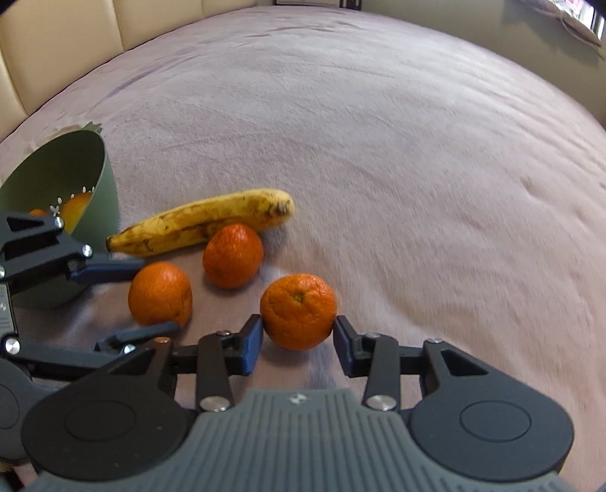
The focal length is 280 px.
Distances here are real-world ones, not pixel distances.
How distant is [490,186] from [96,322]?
0.425 m

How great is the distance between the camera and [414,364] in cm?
9.1

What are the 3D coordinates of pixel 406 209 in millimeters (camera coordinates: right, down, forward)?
(100, -43, 248)

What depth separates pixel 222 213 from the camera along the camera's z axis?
216 mm

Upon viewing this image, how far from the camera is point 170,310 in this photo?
16.2 centimetres

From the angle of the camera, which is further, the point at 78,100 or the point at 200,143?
the point at 78,100

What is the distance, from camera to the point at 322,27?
704 millimetres

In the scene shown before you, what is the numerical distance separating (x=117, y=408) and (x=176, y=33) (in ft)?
4.324

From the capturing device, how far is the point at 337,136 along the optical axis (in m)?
0.316

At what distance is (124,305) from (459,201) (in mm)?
326

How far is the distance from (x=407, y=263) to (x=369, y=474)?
195 mm

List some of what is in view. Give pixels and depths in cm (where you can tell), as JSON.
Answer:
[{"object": "green bowl", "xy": [91, 178], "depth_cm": 25.9}, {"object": "banana", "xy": [201, 223], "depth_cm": 21.7}, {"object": "soft pink blanket", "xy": [379, 151], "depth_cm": 29.8}, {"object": "padded beige headboard", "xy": [57, 49]}]

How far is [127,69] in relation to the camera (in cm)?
58.2

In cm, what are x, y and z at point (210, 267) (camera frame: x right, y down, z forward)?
(-6.2, 0.8, 19.2)

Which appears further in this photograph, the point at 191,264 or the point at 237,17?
the point at 237,17

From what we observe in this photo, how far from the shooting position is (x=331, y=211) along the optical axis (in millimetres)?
247

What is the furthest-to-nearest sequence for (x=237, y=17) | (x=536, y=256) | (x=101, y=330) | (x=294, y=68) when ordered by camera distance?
(x=237, y=17) → (x=294, y=68) → (x=536, y=256) → (x=101, y=330)

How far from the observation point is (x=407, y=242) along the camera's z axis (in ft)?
0.744
